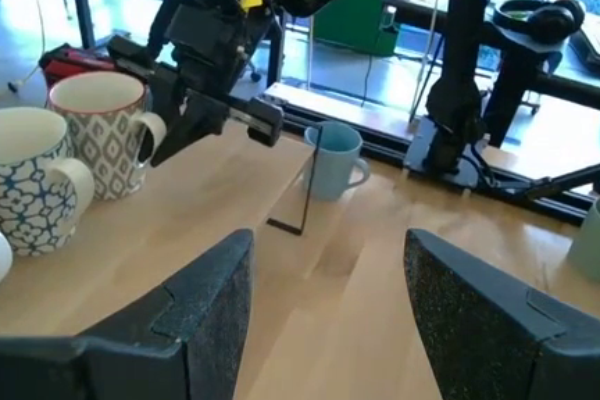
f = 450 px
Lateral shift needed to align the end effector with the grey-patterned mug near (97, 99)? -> 0.184 m to the left.
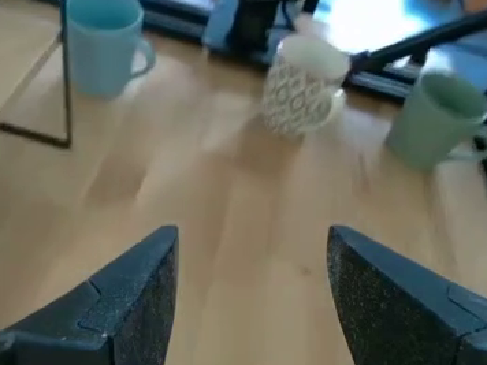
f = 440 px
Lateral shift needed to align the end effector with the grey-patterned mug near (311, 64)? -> 0.100 m to the right.
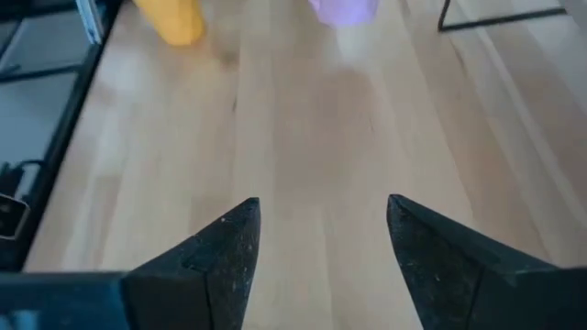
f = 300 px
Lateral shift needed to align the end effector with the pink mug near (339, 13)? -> 0.038 m to the right.
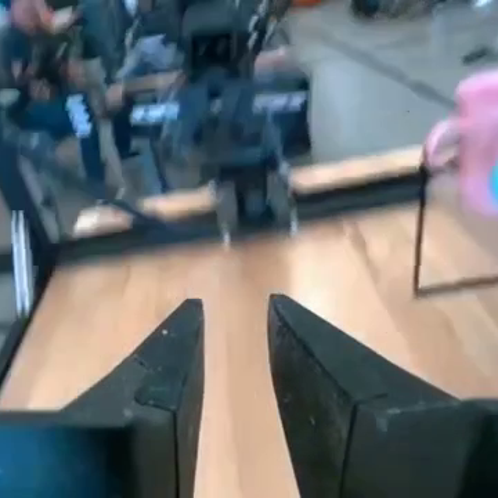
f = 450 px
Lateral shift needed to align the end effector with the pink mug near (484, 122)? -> 0.214 m to the right.
